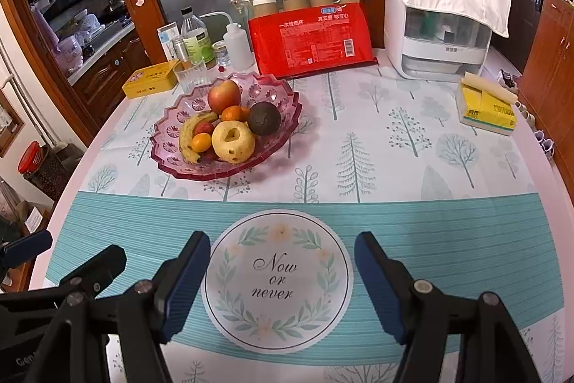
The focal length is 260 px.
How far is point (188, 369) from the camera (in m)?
0.24
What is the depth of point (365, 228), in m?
0.34
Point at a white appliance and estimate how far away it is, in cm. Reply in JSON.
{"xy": [444, 11], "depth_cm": 35.3}
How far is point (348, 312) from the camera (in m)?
0.27
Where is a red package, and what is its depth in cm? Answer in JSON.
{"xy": [300, 41], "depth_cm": 52.0}
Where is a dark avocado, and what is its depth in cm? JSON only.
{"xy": [263, 118], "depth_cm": 40.3}
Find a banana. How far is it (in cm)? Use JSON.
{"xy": [192, 156], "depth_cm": 41.6}
